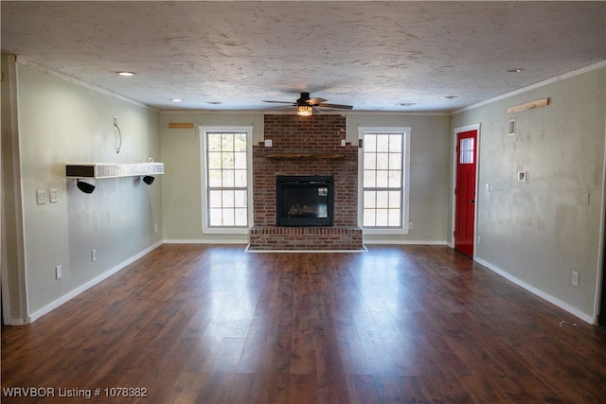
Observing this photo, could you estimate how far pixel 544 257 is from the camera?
448 centimetres

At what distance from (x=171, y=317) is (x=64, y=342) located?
0.89 meters

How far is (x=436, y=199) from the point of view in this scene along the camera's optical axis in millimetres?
7480

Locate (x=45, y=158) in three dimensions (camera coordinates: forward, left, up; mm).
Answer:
(3963, 2485, 421)

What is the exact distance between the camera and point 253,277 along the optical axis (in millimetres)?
5270

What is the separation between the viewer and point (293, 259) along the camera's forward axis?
248 inches

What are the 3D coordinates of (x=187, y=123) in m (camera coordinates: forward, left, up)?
(7.26, 2.04, 1.39)

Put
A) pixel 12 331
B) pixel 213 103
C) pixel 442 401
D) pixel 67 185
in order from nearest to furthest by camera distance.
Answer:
pixel 442 401, pixel 12 331, pixel 67 185, pixel 213 103

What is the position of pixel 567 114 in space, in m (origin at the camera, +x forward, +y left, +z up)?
(4.11, -2.65, 0.87)

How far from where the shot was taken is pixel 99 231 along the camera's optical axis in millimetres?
5055

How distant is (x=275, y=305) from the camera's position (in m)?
4.22

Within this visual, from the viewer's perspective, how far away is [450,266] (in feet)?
19.4

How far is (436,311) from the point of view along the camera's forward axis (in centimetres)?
404

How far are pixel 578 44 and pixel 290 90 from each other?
119 inches

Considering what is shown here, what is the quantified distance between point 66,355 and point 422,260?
15.8ft

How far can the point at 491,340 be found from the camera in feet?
11.1

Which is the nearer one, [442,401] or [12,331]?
[442,401]

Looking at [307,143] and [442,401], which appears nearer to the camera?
[442,401]

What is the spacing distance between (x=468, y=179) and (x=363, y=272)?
99.3 inches

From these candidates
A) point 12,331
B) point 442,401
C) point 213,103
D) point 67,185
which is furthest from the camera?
point 213,103

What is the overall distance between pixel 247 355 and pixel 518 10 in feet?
9.58

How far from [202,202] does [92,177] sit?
10.4 feet

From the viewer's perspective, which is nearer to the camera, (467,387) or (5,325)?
(467,387)
